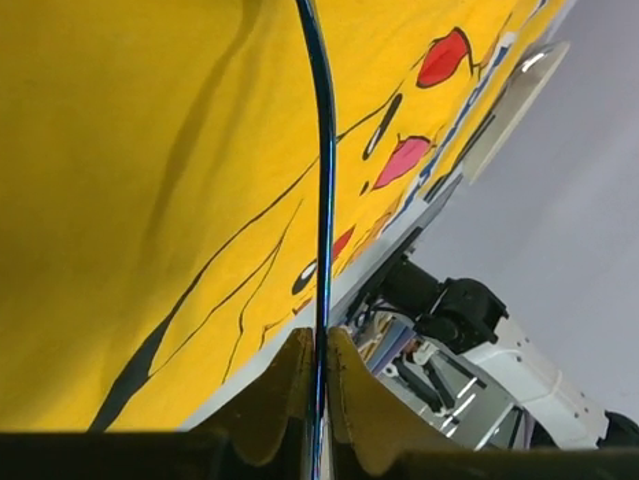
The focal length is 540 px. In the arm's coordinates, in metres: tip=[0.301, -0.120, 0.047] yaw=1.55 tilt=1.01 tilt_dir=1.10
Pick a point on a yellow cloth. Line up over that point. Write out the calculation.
Yellow cloth: at (93, 109)
Where the gripper would land: (218, 273)
Error right in the image ~ -0.006 m
Error up in the image ~ 0.089 m
Image right, in the arm's axes = (cos(yaw), sin(yaw)) = (cos(1.55), sin(1.55)) = (0.021, 1.000)
Image up, in the arm's axes = (-sin(yaw), cos(yaw)) = (-1.000, 0.021)
Move = error right * image right + error up * image up = -0.006 * (0.021, 1.000) + 0.089 * (-1.000, 0.021) = (-0.089, -0.004) m
New position = tip + move = (0.301, -0.120) + (-0.089, -0.004) = (0.212, -0.124) m
Distance to move = sqrt((-0.089)**2 + (-0.004)**2) = 0.089 m
Lined up already (within 0.02 m)? 0.089 >= 0.02, so no
